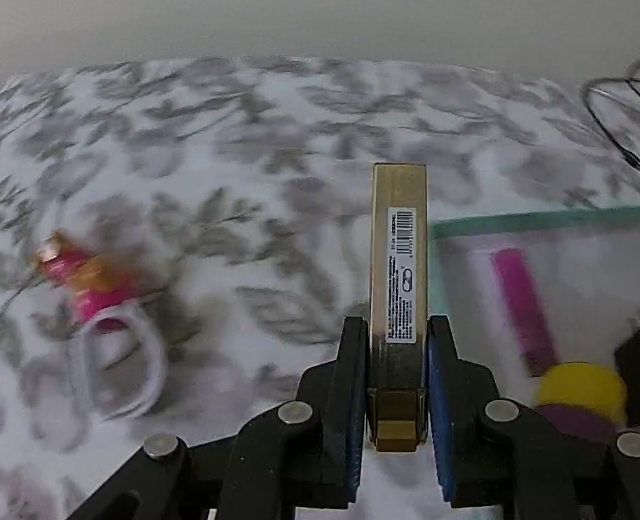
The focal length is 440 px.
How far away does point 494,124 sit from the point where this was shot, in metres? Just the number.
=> 0.317
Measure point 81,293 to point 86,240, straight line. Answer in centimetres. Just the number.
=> 7.1
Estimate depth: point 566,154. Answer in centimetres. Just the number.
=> 29.2
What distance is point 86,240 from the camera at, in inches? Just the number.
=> 10.4
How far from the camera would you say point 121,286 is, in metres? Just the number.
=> 0.216
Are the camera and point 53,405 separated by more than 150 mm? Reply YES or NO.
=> YES
